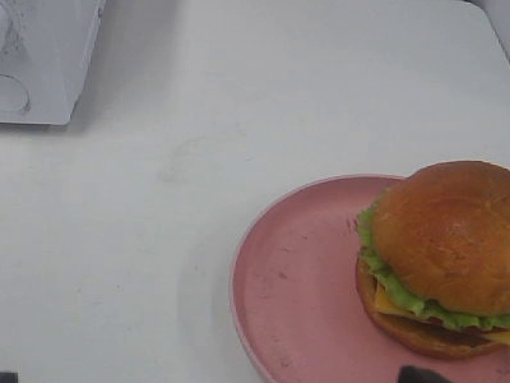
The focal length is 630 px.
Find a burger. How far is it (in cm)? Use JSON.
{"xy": [464, 252], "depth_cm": 33.3}
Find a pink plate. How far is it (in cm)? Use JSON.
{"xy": [311, 341], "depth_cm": 40.5}
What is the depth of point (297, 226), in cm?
46.2
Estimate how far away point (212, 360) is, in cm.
40.2
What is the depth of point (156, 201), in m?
0.49
